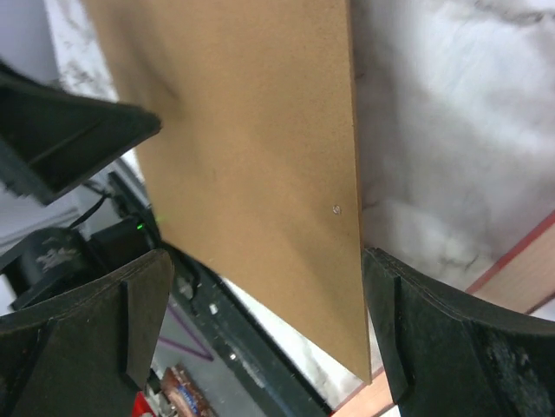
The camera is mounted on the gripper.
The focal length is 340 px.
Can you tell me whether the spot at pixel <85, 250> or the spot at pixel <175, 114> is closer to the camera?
the spot at pixel <175, 114>

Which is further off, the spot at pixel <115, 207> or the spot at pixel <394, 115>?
the spot at pixel <115, 207>

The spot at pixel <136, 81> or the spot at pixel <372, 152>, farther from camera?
the spot at pixel <136, 81>

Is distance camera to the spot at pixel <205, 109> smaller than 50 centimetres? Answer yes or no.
yes

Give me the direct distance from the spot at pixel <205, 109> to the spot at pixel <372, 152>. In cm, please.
12.2 centimetres

